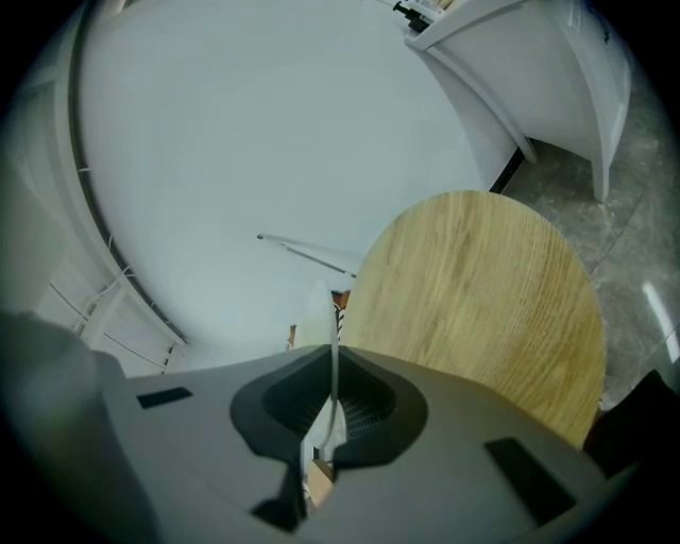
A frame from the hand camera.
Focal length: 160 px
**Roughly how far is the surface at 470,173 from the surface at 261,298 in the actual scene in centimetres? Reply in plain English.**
Roughly 154 centimeters.

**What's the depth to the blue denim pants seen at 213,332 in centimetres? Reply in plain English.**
I don't see any blue denim pants in this image.

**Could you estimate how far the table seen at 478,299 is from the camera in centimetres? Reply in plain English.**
Its depth is about 15 centimeters.

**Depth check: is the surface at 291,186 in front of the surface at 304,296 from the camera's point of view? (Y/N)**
Y

